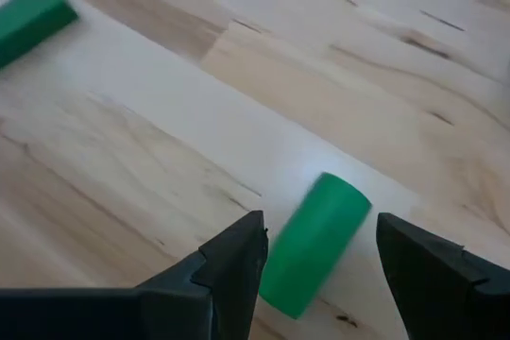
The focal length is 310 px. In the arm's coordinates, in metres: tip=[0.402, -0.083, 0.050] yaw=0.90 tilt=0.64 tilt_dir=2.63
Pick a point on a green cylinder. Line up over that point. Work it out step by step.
Green cylinder: at (312, 243)
Going straight down, the gripper lands at: (325, 229)
Gap right in the picture ≈ -0.006 m
Gap up in the picture ≈ -0.006 m
Picture right, in the arm's axes = (cos(yaw), sin(yaw)) = (cos(0.90), sin(0.90)) = (0.622, 0.783)
Picture up, in the arm's axes = (-sin(yaw), cos(yaw)) = (-0.783, 0.622)
Move = gap right × picture right + gap up × picture up = -0.006 × (0.622, 0.783) + (-0.006) × (-0.783, 0.622) = (0.001, -0.008) m
Target = tip + move = (0.402, -0.083) + (0.001, -0.008) = (0.403, -0.091) m
Distance to move = √(0.001² + (-0.008)²) = 0.008 m
Lined up before moving (within 0.02 m)? 0.008 < 0.02, so yes
